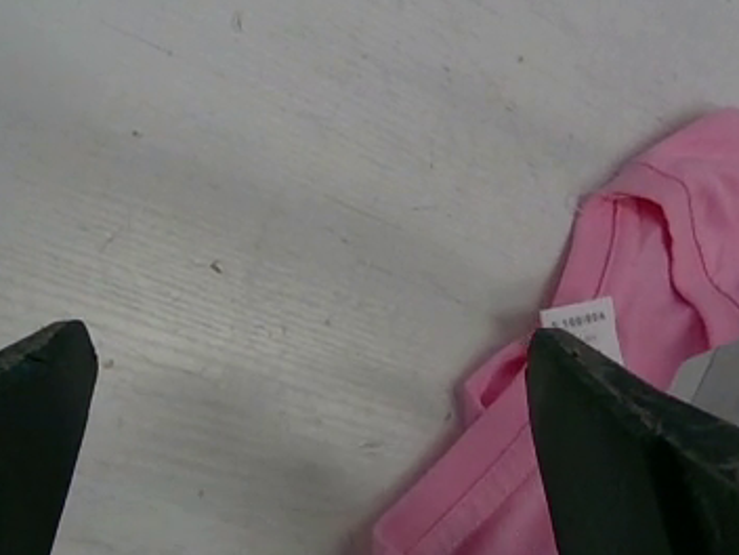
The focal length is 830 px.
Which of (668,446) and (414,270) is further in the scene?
(414,270)

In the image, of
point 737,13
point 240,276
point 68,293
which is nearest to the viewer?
point 68,293

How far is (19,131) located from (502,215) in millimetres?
167

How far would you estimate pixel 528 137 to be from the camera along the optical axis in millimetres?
313

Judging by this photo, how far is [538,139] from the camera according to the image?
1.034 ft

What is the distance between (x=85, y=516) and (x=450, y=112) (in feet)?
0.59

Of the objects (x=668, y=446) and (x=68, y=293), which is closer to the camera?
(x=668, y=446)

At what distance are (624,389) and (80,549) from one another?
17.3cm

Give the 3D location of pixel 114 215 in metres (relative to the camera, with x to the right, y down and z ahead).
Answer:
(-0.076, -0.018, 0.241)

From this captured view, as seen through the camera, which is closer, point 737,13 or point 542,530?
point 542,530

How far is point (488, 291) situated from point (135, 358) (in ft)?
0.41

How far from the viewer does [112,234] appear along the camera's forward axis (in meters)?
0.24

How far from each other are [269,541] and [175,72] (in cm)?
14.7

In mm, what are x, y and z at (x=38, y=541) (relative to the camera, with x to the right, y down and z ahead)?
(-51, 41, 127)

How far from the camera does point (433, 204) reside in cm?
29.0

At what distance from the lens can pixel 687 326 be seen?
327 mm

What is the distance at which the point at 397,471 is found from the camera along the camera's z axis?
0.27 metres

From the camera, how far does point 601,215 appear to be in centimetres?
32.0

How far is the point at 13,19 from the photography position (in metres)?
0.23

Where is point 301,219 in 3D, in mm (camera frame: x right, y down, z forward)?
(-22, -19, 267)

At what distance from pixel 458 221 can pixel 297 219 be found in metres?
0.06

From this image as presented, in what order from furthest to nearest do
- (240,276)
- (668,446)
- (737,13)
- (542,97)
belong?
1. (737,13)
2. (542,97)
3. (240,276)
4. (668,446)

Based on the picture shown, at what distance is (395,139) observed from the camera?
0.941 ft
